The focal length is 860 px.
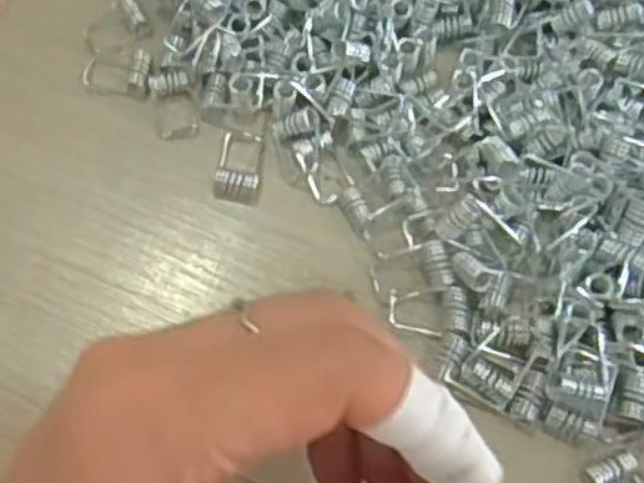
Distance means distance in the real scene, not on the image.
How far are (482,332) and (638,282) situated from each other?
46 millimetres

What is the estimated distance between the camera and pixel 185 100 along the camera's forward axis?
280mm

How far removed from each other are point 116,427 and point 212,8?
0.546ft

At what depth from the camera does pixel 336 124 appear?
0.908 ft

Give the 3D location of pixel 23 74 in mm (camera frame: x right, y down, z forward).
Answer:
(-105, -59, 289)

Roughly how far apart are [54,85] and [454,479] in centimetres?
19.1

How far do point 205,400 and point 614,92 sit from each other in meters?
0.19

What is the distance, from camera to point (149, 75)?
0.28 meters

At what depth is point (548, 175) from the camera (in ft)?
0.88

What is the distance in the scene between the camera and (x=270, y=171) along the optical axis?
0.28 m

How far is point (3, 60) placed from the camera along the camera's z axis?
28.9 centimetres

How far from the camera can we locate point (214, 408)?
0.503 ft

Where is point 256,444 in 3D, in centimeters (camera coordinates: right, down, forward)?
(-1.2, 3.6, 15.5)

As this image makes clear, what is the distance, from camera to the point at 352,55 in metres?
0.27

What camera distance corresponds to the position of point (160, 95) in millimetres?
279

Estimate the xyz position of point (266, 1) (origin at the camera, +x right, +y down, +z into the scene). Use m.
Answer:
(-0.020, -0.083, 0.288)

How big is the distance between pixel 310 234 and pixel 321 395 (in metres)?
0.12

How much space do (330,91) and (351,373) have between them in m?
0.14
